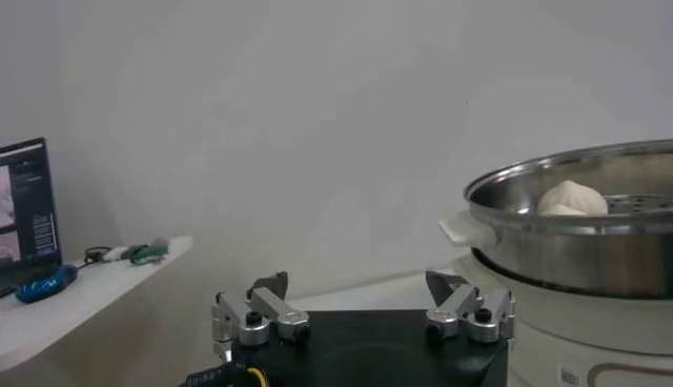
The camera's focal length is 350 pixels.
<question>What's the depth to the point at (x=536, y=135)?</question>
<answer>66.7 centimeters</answer>
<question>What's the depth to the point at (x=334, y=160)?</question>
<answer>70.0 centimeters</answer>
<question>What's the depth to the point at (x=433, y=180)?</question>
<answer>69.8 centimeters</answer>
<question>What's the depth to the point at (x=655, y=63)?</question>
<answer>62.6 centimeters</answer>
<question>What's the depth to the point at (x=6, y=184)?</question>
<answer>64.7 centimeters</answer>
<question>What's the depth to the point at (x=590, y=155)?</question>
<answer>49.3 centimeters</answer>
